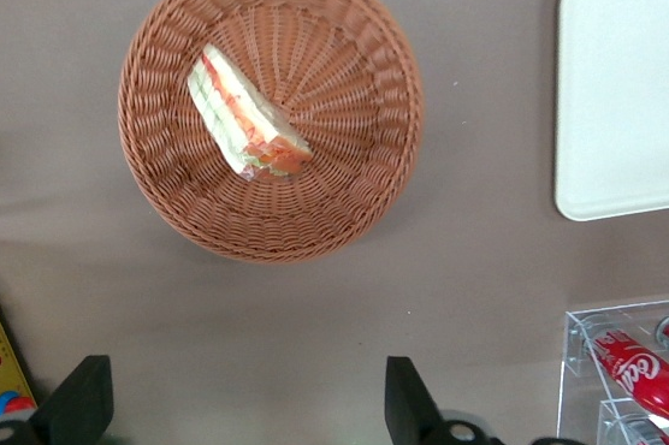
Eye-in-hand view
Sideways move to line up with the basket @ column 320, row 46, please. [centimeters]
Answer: 4.7 cm to the right, more or less.
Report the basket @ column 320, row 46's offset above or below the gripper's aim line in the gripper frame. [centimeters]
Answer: Go 16.7 cm up.
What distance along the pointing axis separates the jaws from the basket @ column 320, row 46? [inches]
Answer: That'd be 13.1 in.
